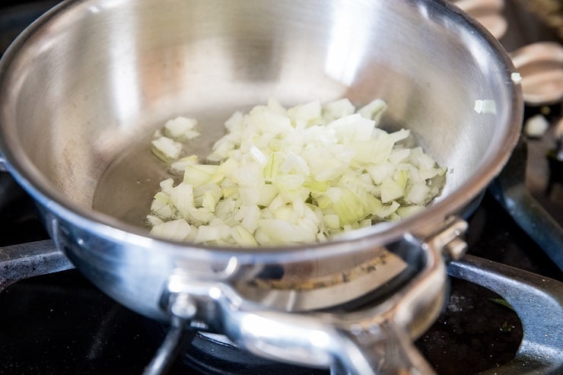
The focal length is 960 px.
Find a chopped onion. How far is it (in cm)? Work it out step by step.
Location: (291, 176)
Opposite edges: (156, 194), (443, 169)
Size in pixels = sqrt((443 - 156)**2 + (194 - 169)**2) = 288 px
Real size ~ 12.7 cm
Distance = focal length * real size / size in pixels = 960 * 12.7 / 288 = 42.3 cm
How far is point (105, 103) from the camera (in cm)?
45.7
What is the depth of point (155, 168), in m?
0.450
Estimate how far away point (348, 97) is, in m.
0.478
